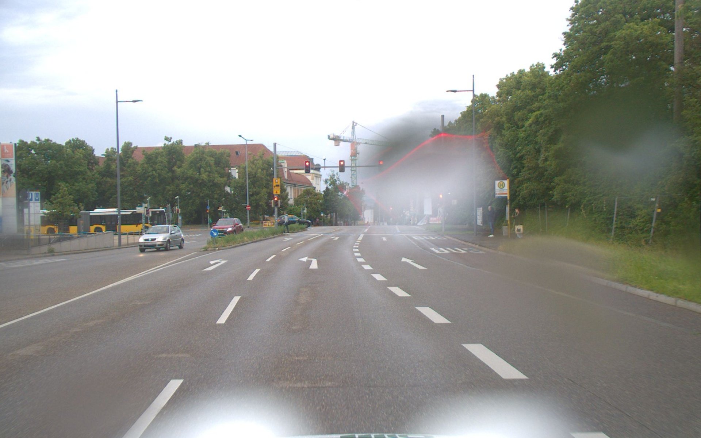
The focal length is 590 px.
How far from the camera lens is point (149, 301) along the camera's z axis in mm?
10660

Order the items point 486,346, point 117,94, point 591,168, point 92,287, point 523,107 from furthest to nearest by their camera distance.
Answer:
point 523,107 → point 117,94 → point 591,168 → point 92,287 → point 486,346

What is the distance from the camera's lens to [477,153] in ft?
160

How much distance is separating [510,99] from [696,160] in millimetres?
25653

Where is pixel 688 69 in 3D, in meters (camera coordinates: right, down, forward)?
(11.88, -4.98, 21.11)

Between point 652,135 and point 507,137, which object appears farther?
point 507,137

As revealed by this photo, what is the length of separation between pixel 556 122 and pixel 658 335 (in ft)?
83.1

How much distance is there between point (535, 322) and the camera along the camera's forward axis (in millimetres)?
8524

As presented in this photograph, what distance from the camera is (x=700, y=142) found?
15980 millimetres

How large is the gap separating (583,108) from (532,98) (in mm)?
10699

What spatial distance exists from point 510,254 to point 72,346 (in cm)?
1836

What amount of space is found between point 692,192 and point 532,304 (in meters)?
11.8

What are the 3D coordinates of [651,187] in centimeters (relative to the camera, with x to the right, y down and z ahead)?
(1161, -105, 2322)

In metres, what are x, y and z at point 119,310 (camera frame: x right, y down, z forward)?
(-3.90, 1.49, 9.71)

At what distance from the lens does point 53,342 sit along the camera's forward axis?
7.19 meters

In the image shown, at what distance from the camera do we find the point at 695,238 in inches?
765

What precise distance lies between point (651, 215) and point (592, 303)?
14.1 metres

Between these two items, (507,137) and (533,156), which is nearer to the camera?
(533,156)

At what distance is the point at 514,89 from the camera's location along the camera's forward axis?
43770mm

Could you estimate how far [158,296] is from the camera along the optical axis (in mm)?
11307

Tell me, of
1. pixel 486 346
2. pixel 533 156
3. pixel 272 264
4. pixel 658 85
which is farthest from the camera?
pixel 533 156

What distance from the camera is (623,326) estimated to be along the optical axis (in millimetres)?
8218
